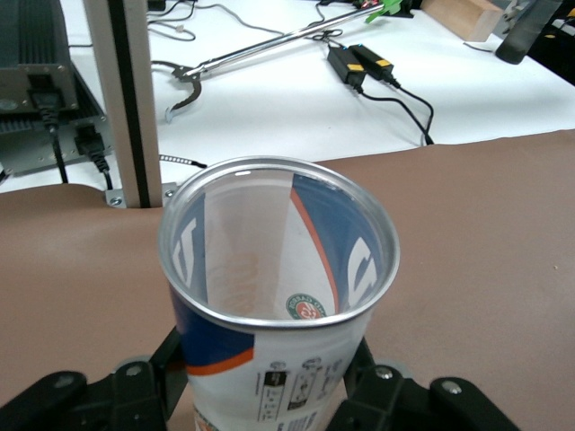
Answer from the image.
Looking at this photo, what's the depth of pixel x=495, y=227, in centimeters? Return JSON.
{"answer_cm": 49.3}
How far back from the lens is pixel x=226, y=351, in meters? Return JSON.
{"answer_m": 0.100}
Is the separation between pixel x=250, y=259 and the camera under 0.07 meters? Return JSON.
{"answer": false}
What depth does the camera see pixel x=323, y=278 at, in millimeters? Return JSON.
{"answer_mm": 164}
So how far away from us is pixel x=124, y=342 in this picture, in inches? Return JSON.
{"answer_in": 11.6}
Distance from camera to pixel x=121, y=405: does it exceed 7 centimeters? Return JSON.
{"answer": true}
